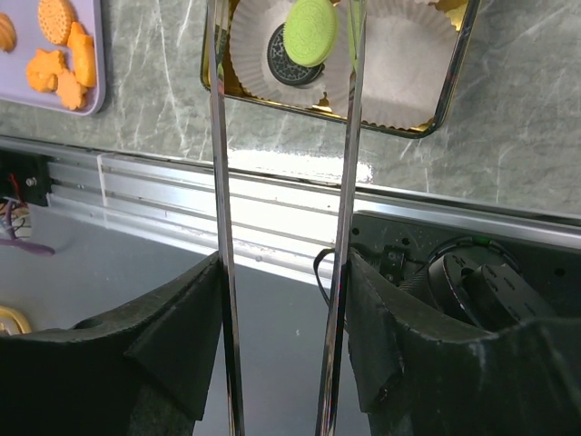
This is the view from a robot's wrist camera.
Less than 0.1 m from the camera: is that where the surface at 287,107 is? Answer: no
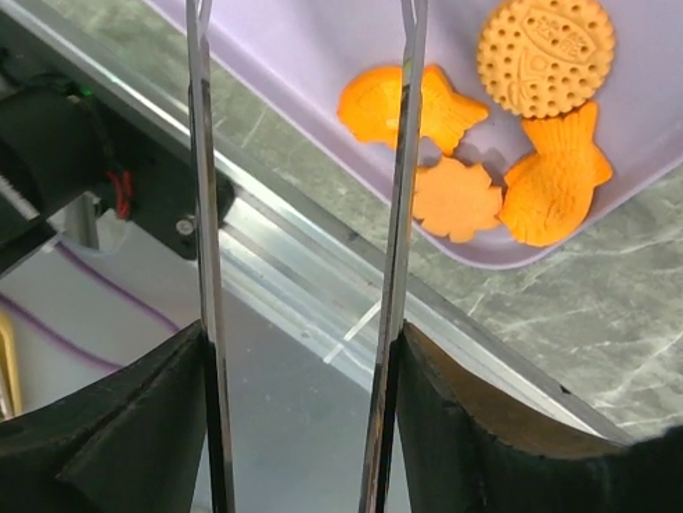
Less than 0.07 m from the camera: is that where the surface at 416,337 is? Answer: no
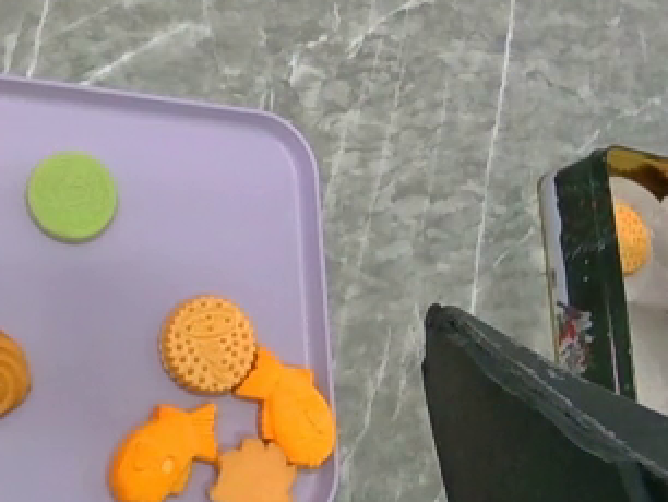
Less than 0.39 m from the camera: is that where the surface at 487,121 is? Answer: no
